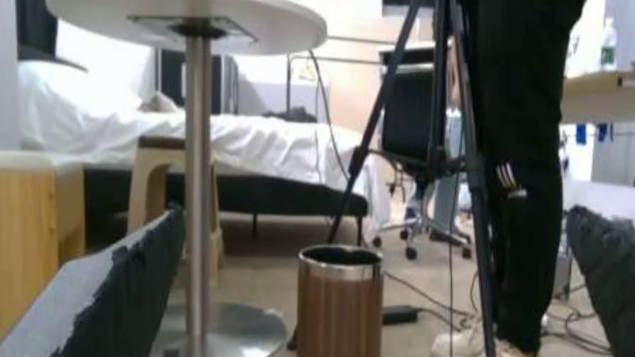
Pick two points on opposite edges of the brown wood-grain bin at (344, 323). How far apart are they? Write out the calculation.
Real span ≈ 20.7 cm
Edge pixels: (297, 322), (382, 325)
Span in the image = √((382 - 297)² + (325 - 322)²) = 85 px
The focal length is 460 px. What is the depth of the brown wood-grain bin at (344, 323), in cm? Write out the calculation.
Depth = focal length · real span / span in the image = 460 · 20.7 / 85 = 112.0 cm
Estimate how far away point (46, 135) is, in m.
2.252
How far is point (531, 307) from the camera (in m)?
1.102
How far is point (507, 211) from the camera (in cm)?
109.4
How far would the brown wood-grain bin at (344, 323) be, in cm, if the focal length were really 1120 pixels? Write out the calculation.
Depth = focal length · real span / span in the image = 1120 · 20.7 / 85 = 272.8 cm
